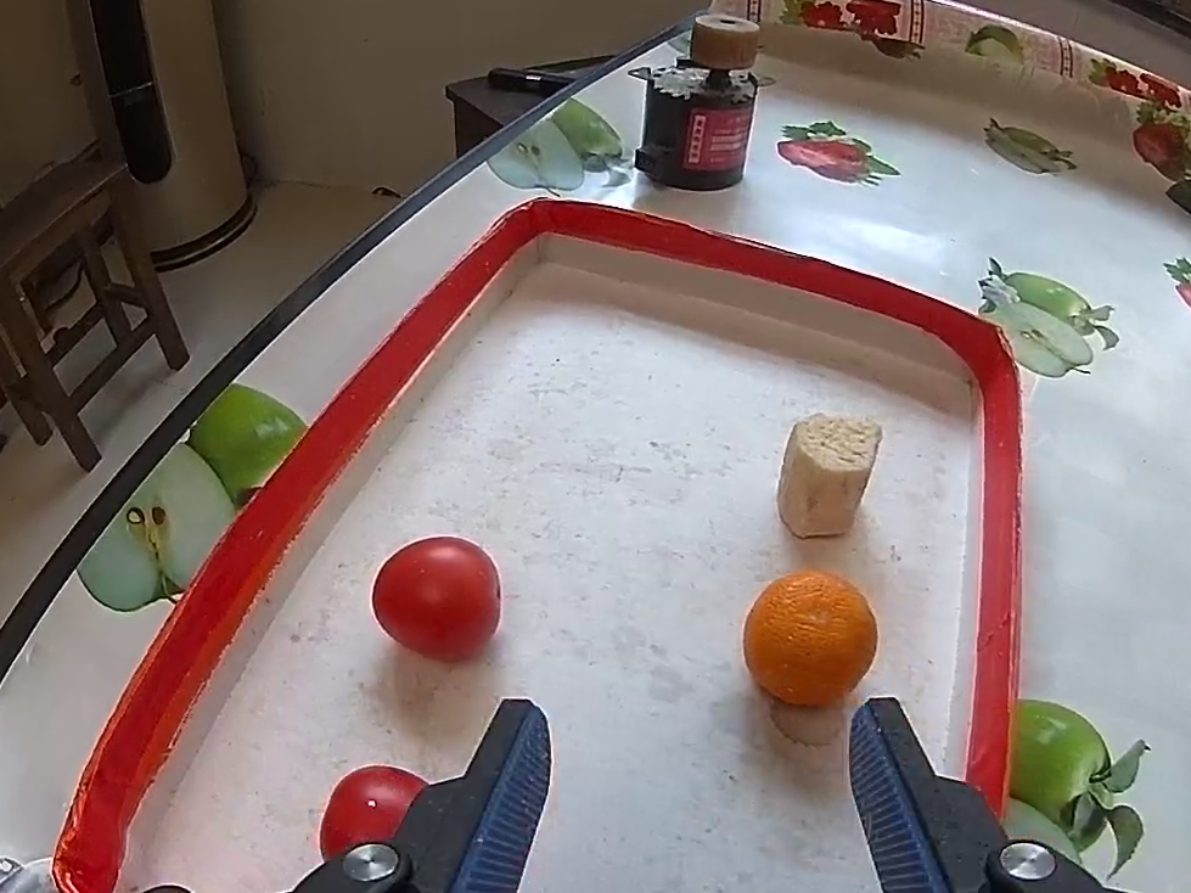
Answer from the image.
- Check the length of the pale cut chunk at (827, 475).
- The true length of the pale cut chunk at (827, 475), not its pixel size, is 1.5 inches.
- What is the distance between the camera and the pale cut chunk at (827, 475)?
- Looking through the camera, the pale cut chunk at (827, 475) is about 8.3 inches away.
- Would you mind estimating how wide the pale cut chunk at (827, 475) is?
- Edge to edge, the pale cut chunk at (827, 475) spans 1.0 inches.
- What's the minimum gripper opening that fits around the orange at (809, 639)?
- To fit around the orange at (809, 639), the fingers should spread 1.3 inches.
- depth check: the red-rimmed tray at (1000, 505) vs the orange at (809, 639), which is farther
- Between the red-rimmed tray at (1000, 505) and the orange at (809, 639), the greater distance from the camera belongs to the red-rimmed tray.
